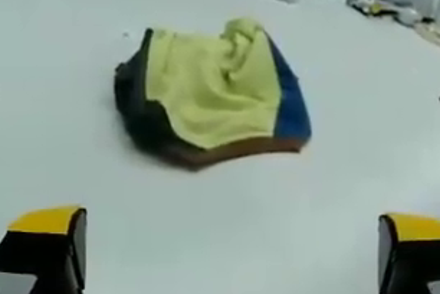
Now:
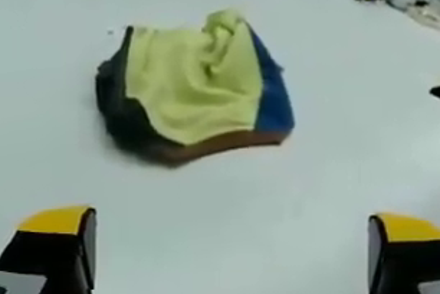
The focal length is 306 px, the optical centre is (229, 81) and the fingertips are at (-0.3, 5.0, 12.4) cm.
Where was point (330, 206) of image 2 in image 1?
[344, 213]
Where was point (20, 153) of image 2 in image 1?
[32, 150]
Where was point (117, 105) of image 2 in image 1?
[138, 107]
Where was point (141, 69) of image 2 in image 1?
[161, 72]
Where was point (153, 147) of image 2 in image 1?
[170, 149]
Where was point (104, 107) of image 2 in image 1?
[123, 108]
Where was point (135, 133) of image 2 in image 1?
[155, 135]
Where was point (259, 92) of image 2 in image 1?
[277, 100]
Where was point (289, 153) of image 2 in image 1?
[306, 161]
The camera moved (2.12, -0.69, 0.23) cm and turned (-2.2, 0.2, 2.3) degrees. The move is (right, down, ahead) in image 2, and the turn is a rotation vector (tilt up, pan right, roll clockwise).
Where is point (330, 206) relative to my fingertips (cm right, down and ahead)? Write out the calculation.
Same point in image 1: (344, 213)
Lens distortion: too large to triangulate
Estimated depth ~ 26.4 cm
Right of the camera ~ 9.6 cm
Down from the camera ~ 12.0 cm
From the fingertips = (right, down, depth) - fingertips = (9.6, 12.0, 26.4) - (-0.3, 5.0, 12.4) = (9.9, 7.0, 14.0) cm
Between the fingers? no
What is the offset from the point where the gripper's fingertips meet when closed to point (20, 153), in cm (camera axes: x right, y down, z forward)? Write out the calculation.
Same point in image 1: (32, 150)
Lens distortion: too large to triangulate
Estimated depth ~ 24.6 cm
Right of the camera ~ -20.8 cm
Down from the camera ~ 7.2 cm
From the fingertips = (right, down, depth) - fingertips = (-20.8, 7.2, 24.6) - (-0.3, 5.0, 12.4) = (-20.5, 2.2, 12.2) cm
Between the fingers? no
